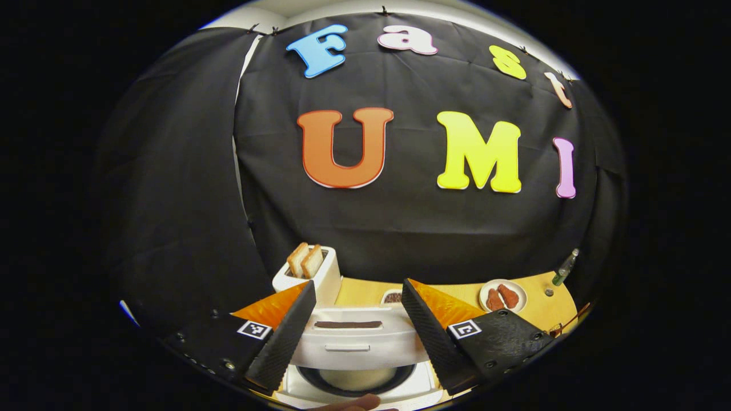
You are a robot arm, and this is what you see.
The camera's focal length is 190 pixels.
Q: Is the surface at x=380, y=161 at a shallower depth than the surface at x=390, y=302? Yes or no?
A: no
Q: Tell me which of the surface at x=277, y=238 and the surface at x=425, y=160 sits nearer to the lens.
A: the surface at x=425, y=160
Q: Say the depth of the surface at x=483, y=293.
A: about 44.7 centimetres
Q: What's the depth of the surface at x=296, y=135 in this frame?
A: about 57.5 centimetres
